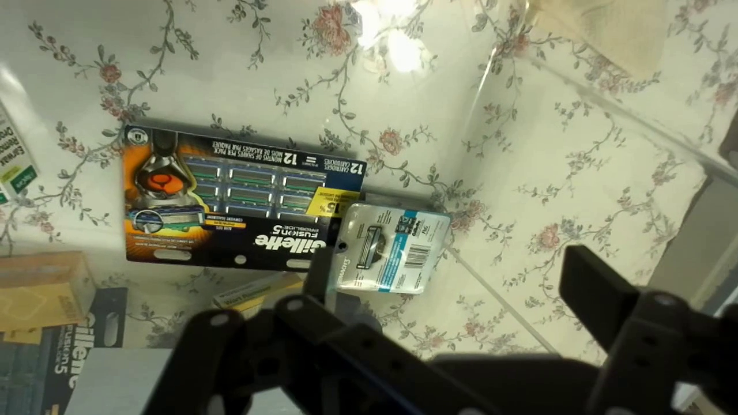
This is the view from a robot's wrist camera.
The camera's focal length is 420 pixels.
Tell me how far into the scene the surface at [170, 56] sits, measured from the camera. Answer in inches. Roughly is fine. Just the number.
13
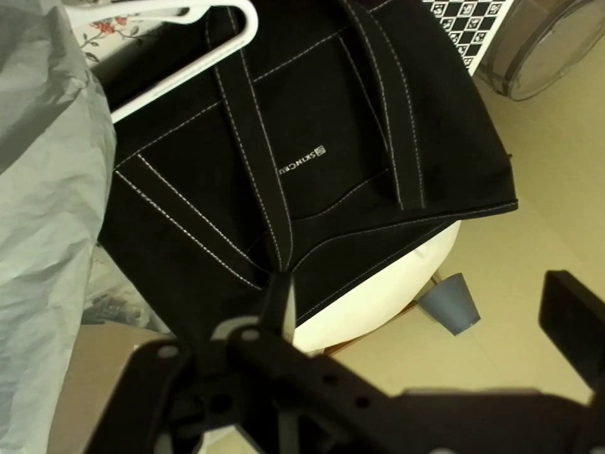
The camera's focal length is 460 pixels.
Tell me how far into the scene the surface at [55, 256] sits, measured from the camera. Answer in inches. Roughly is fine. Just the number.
10
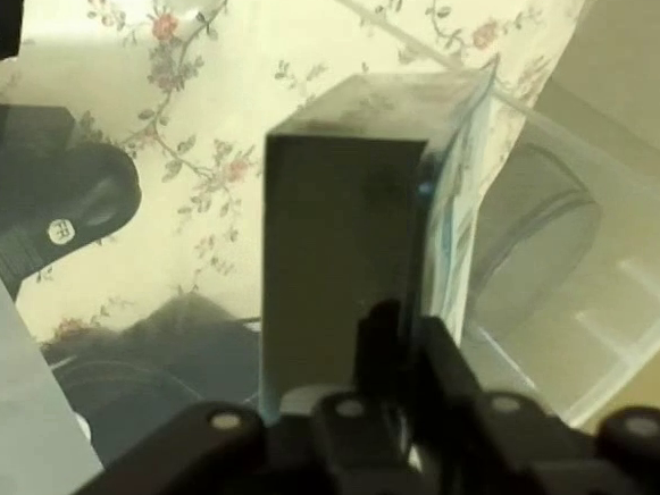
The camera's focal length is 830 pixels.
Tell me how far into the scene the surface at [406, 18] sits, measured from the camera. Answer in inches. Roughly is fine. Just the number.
20
